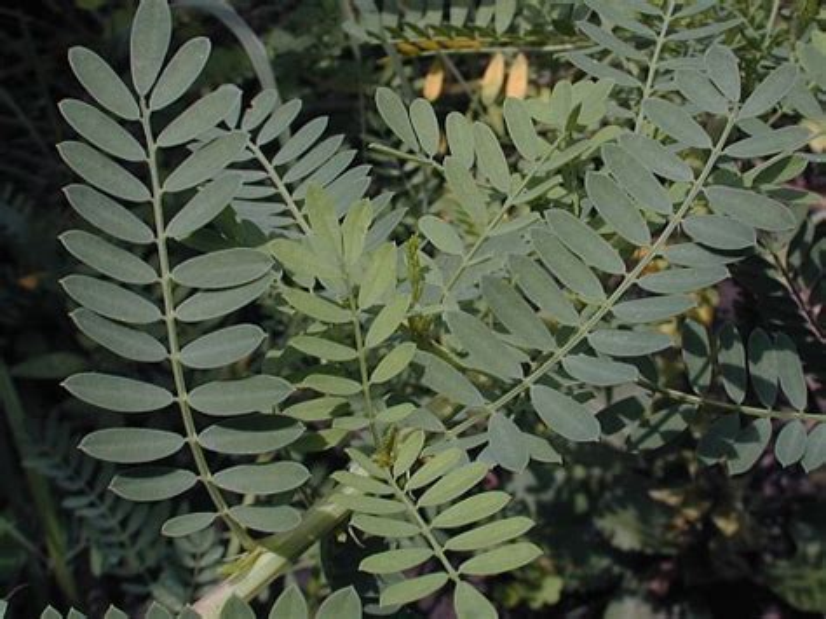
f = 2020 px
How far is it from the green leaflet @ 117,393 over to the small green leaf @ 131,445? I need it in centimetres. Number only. 1.6
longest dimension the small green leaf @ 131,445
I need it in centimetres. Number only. 3.0
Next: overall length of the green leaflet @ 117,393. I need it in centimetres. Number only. 3.2
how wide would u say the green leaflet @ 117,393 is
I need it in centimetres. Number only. 1.0
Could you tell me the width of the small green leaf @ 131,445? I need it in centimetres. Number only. 1.0
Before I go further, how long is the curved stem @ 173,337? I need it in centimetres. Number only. 13.3
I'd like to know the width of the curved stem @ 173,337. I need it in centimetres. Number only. 0.2
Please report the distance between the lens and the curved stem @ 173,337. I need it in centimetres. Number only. 58.3
